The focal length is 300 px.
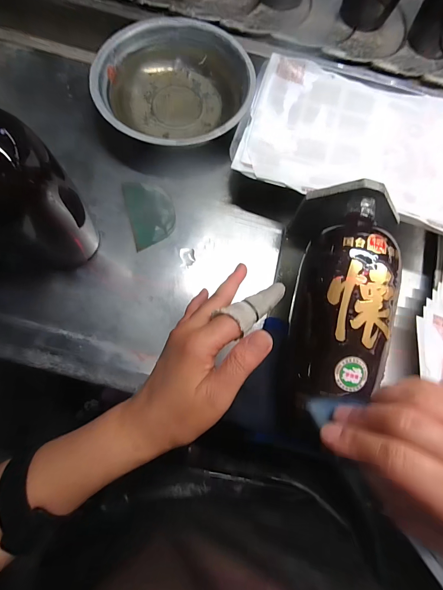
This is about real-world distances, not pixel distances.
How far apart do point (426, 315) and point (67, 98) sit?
564 millimetres

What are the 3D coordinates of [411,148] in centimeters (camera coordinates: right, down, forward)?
(23.8, -18.3, 36.3)

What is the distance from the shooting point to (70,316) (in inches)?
13.88

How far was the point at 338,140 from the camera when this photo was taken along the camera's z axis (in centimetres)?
36.2

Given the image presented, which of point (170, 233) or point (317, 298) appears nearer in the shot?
point (317, 298)

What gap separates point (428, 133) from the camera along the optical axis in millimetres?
367

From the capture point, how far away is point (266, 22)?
1.445 ft

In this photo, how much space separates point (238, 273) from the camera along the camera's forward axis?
0.28 metres

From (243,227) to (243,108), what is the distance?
149 mm

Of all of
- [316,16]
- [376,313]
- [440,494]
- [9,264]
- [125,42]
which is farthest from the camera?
[316,16]

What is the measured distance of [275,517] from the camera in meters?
0.29

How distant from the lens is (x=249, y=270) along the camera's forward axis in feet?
1.24

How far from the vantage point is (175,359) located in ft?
0.76

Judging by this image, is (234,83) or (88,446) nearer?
(88,446)

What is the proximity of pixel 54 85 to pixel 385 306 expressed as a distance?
534mm

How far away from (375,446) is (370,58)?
21.04 inches

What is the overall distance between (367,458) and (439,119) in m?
0.43

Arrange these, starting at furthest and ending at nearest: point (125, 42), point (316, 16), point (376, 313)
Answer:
point (316, 16) > point (125, 42) > point (376, 313)

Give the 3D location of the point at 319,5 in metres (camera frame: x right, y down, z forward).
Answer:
(0.157, -0.466, 0.459)

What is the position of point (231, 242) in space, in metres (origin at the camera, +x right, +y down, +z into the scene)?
(0.013, -0.068, 0.385)

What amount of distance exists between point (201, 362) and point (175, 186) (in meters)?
0.27

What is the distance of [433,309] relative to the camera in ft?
1.15

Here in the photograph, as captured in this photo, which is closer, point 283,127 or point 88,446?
point 88,446
